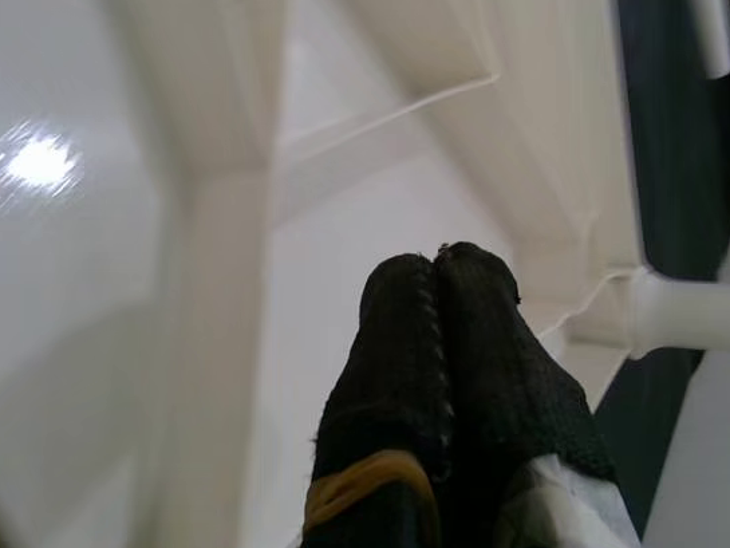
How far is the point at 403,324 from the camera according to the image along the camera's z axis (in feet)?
0.225

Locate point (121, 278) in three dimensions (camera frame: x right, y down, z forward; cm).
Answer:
(-5.0, 0.1, 11.5)

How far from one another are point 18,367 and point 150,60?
0.216 ft

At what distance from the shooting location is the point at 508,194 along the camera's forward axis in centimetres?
24.1

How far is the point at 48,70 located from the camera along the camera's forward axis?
0.105 metres

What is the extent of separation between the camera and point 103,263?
0.113m

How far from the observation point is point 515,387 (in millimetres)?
61

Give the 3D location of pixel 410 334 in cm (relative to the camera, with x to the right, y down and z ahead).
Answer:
(0.6, 0.7, 6.7)

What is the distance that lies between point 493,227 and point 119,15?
0.169 m

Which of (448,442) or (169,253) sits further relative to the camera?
(169,253)

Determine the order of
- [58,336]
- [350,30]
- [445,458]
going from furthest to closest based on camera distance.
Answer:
[350,30] > [58,336] > [445,458]

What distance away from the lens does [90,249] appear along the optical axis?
11.1 centimetres

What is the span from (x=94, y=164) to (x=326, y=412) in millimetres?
79

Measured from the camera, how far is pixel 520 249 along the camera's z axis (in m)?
0.253

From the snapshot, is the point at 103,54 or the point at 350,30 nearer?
the point at 103,54

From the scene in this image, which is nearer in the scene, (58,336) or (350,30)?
(58,336)

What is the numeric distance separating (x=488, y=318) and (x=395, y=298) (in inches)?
0.49

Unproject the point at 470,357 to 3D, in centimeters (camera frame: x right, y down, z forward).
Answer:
(1.3, 1.0, 6.7)

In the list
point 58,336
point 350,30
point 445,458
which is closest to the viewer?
point 445,458

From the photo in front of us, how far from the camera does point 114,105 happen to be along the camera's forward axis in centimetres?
11.4

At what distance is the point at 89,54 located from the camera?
110mm

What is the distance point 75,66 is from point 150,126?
17 mm
